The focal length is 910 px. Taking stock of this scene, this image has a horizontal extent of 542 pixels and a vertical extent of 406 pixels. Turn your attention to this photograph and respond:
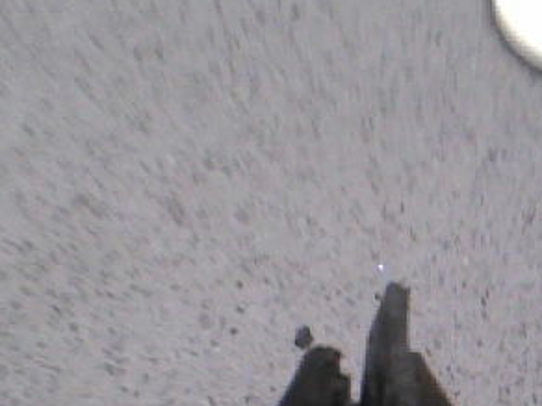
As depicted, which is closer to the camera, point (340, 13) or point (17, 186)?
point (17, 186)

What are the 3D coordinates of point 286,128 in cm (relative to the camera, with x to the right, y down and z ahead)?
(0.5, -2.4, 30.1)

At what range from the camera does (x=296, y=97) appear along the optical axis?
1.011ft

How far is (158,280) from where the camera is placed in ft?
0.89

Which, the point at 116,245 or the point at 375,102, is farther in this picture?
the point at 375,102

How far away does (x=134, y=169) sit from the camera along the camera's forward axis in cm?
29.2

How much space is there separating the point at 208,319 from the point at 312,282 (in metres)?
0.03

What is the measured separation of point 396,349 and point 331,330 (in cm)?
14.7

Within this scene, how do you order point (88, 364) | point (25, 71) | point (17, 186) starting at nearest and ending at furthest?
point (88, 364) < point (17, 186) < point (25, 71)

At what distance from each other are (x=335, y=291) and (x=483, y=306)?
4.5 centimetres

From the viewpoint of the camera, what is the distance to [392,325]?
0.13m

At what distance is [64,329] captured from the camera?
26.3cm

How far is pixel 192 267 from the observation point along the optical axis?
0.898 ft

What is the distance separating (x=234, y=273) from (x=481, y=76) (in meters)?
0.11

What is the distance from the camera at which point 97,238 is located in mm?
279

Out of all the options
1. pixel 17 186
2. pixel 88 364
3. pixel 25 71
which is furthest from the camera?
pixel 25 71

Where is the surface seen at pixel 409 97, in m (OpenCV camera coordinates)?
(0.047, -0.036, 0.308)

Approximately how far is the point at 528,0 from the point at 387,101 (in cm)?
7.2

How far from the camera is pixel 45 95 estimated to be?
0.31m

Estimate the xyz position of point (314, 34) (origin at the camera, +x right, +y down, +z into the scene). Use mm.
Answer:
(16, -60, 323)

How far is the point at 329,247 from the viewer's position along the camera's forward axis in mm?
277

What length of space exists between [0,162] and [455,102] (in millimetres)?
148
